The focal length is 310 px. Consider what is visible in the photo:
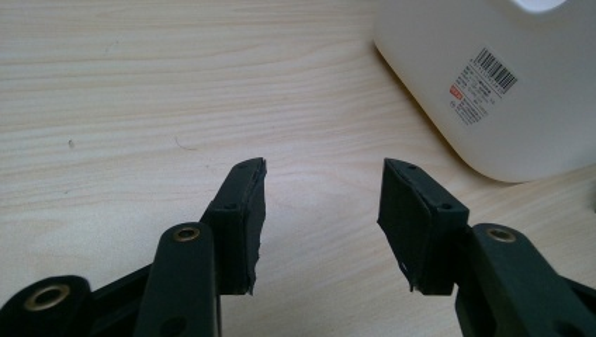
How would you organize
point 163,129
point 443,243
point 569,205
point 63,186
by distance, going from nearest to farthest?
1. point 443,243
2. point 63,186
3. point 163,129
4. point 569,205

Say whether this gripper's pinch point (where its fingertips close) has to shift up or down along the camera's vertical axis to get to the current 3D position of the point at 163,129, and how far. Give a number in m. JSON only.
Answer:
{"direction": "up", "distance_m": 0.028}

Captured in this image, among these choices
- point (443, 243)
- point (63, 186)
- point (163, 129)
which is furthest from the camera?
point (163, 129)

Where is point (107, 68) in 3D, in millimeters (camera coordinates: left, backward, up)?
(118, -188, 62)

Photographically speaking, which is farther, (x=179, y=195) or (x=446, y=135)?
(x=446, y=135)

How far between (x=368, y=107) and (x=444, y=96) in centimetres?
4.8

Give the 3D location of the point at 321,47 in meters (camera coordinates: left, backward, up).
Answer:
(-0.019, -0.239, 0.095)

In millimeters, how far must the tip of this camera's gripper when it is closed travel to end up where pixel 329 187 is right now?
54

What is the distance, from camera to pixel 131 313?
0.062m

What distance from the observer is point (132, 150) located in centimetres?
15.8

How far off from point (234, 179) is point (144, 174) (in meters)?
0.085

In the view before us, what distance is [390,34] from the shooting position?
21.4 centimetres

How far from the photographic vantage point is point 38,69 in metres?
0.179

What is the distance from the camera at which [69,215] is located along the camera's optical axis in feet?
0.442

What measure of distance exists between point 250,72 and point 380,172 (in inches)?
4.31

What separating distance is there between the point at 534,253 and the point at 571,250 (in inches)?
6.05

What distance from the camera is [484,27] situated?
14.7 cm

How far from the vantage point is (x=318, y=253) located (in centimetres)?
14.4

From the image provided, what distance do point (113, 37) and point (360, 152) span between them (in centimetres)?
18.3

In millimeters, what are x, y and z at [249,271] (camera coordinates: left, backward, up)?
(12, -79, -27)

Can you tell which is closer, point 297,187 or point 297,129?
point 297,187

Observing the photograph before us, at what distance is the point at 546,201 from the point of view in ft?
0.617

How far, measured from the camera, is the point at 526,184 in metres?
0.194

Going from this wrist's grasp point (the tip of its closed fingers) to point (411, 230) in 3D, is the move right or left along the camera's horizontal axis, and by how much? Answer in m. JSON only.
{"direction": "right", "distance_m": 0.021}

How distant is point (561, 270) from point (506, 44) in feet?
0.405

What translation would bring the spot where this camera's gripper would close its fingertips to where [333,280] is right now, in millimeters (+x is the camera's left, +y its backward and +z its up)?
(-6, -26, -44)

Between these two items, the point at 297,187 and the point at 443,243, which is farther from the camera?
the point at 297,187
